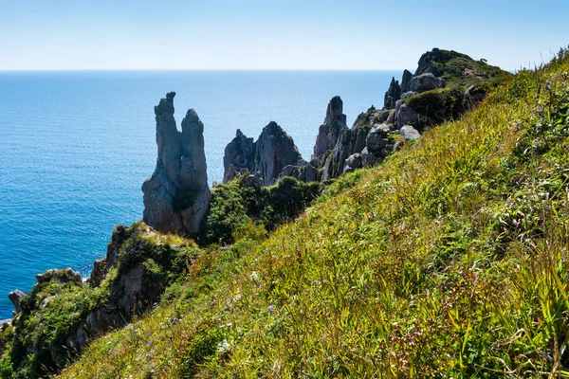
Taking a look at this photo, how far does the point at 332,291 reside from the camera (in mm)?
5188

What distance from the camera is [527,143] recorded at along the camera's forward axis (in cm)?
596

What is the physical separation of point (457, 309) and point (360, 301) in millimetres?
1389

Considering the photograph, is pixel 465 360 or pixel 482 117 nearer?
pixel 465 360

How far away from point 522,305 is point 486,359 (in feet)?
1.86

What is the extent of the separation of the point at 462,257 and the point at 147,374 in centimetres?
634

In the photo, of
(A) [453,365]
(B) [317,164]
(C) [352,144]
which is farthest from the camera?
(B) [317,164]

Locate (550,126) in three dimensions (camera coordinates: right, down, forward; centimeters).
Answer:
(468, -111, 601)

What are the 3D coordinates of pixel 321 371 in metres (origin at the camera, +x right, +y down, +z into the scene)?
(0.42, 2.10, 3.93)

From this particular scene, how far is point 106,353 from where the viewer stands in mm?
11383

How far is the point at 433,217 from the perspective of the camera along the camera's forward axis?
6.02 metres

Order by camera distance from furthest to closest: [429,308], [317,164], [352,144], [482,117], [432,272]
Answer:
[317,164]
[352,144]
[482,117]
[432,272]
[429,308]

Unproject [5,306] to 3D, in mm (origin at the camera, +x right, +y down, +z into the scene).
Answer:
(-55354, 23213, 67688)

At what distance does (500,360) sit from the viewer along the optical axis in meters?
2.72

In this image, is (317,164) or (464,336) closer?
(464,336)

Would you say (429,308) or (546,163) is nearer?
(429,308)

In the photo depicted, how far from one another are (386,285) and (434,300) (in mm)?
729

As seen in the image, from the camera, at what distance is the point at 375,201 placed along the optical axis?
322 inches

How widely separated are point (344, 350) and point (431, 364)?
980mm

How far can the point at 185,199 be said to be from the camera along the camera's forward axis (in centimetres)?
5294

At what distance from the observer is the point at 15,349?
123ft

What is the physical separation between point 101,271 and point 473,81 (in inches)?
2407

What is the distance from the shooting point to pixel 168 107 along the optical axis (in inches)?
2331
